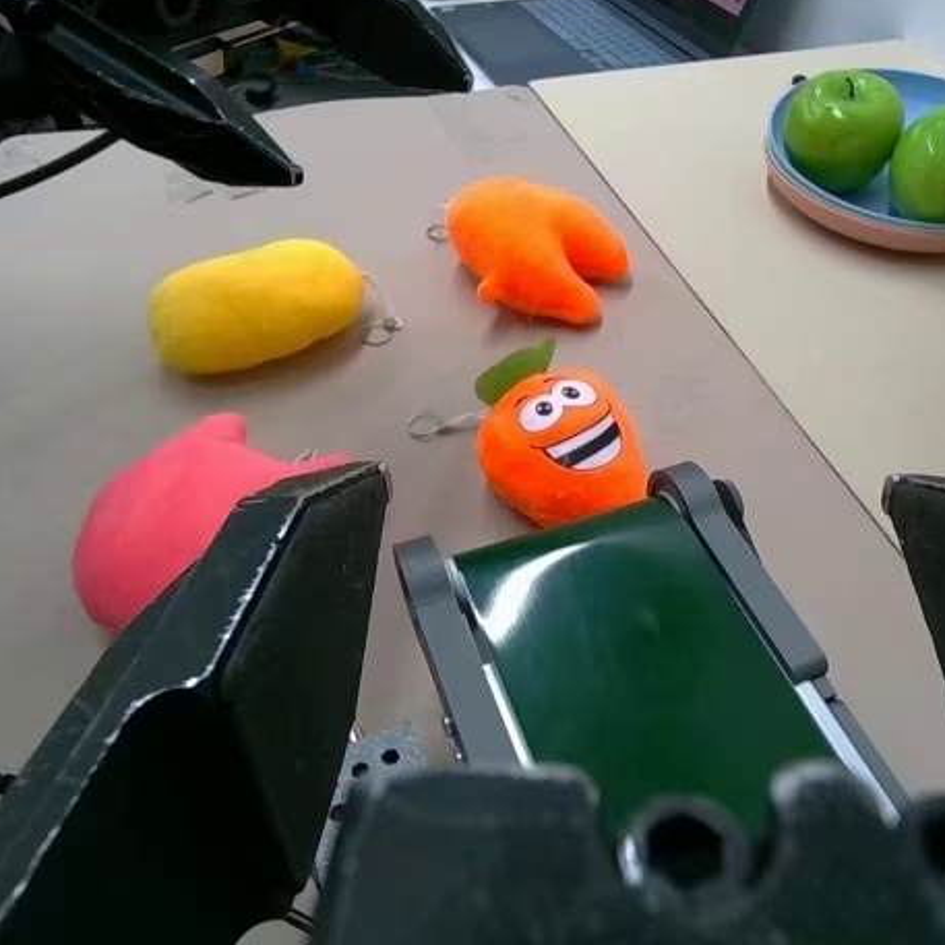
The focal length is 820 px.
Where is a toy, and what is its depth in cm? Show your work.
Location: (259, 300)
Edge pixels: (256, 247), (283, 360)
Size in the image = sqrt((283 - 256)**2 + (360 - 247)**2) = 116 px
Physical size ~ 6.0 cm
Distance from the camera = focal length * physical size / size in the image = 820 * 6.0 / 116 = 42.4 cm
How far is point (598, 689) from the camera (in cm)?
23.7
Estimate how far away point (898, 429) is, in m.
0.416
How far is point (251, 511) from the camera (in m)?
0.074
